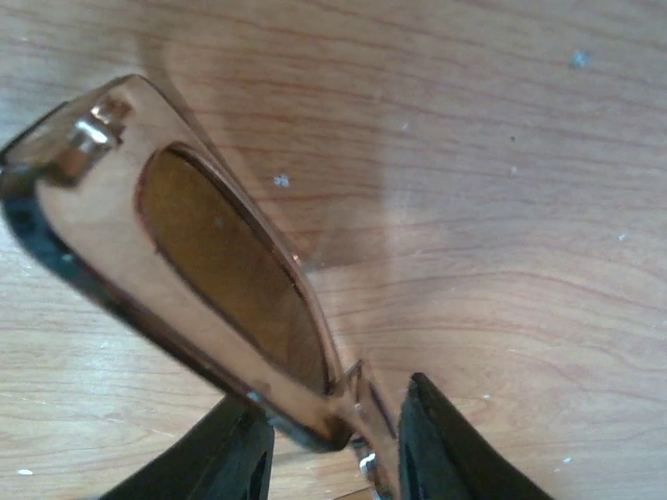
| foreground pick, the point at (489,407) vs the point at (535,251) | point at (535,251) |
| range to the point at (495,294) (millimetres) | 110 |
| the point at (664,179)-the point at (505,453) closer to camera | point at (664,179) |
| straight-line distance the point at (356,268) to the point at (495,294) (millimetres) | 41 |
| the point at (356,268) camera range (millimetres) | 99 |
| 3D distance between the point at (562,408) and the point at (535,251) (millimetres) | 88 |
